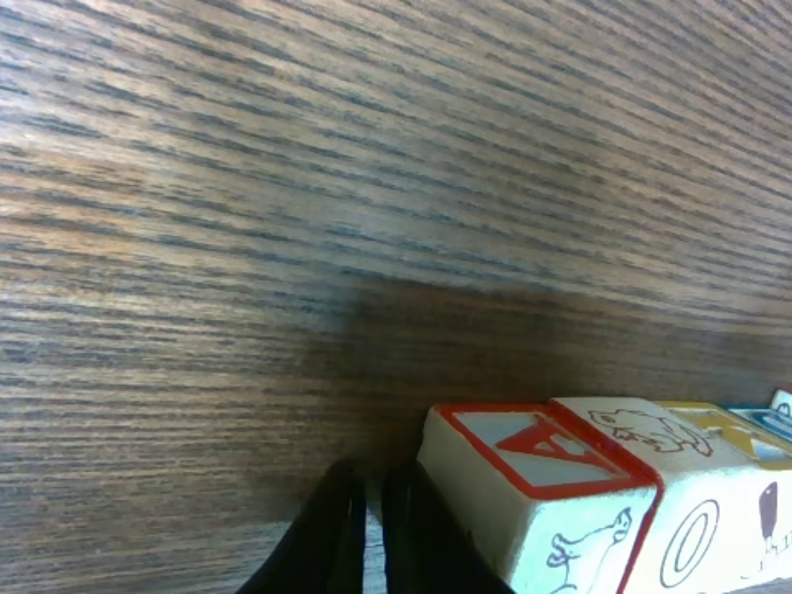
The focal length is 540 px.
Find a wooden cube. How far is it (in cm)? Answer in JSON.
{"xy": [740, 512], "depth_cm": 9.9}
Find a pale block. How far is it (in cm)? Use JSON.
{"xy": [550, 495], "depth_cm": 7.7}
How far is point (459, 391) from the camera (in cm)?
10.2
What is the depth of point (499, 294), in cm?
9.9
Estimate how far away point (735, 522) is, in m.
0.099
